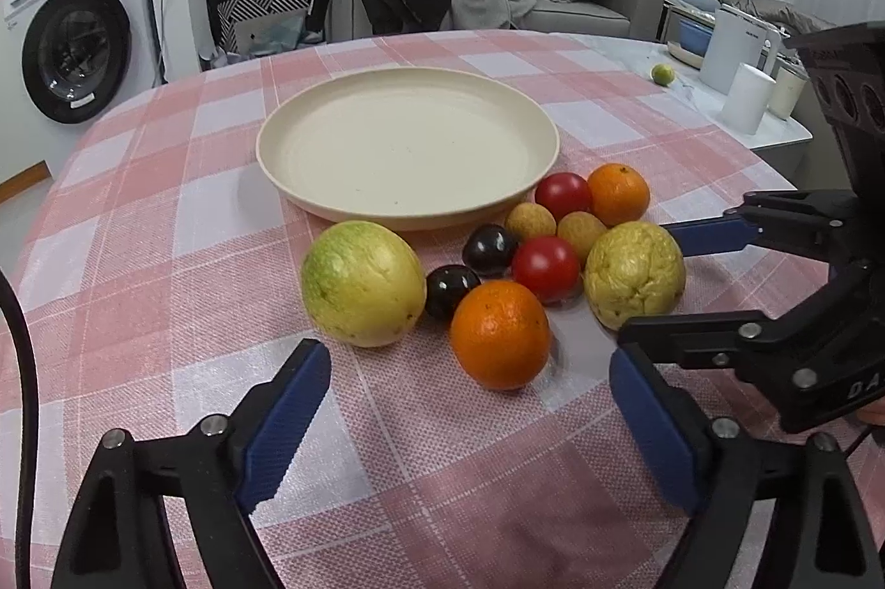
To set a sponge in the opposite half of the image from the white kettle, should the robot put it in the left or right half?
Left.
Working up from the photo's lower edge, would the orange at (501, 336) be met later than the white kettle?
No.
If a line-scan sensor read this frame column by column starting from the left edge, which would it capture first, the orange at (501, 336) or the white kettle?
The orange.
Poking the orange at (501, 336) so it drifts toward the wrinkled yellow fruit at (636, 264): left or right side, as the camera sees it?
Left.
Suppose the wrist-camera picture is spun 180 degrees. Of the wrinkled yellow fruit at (636, 264) or the white kettle, which ends up closer to the image's bottom?
The white kettle.
